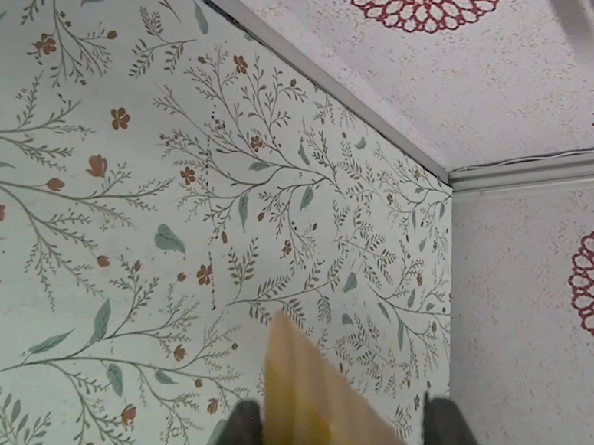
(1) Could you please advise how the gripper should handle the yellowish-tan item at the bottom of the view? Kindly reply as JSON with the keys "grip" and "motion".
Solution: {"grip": "hold it gently but firmly from both sides", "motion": "move slowly and keep it steady so it does not slip"}
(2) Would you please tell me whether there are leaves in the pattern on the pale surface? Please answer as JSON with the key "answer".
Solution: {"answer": "yes"}
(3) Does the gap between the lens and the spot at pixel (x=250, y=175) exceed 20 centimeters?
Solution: Yes
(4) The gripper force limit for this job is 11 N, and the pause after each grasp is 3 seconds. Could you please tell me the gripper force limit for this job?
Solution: The gripper force limit is 11 N.
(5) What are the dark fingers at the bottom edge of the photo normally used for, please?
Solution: They are normally used for grasping and holding objects.
